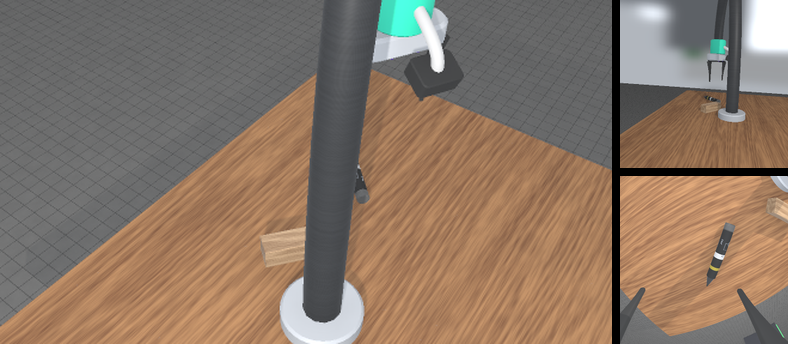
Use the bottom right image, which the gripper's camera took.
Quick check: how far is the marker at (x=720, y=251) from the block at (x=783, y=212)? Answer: Straight line: 133 mm.
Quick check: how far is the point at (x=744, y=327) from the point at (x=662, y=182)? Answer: Straight line: 1849 mm.
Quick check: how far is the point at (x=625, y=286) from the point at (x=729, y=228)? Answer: Straight line: 232 mm.
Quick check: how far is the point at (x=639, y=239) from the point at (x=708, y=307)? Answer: Straight line: 199 mm.
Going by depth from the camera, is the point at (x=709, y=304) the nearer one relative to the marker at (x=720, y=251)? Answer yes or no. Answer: No
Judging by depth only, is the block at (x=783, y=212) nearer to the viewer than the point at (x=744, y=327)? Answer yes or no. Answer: Yes
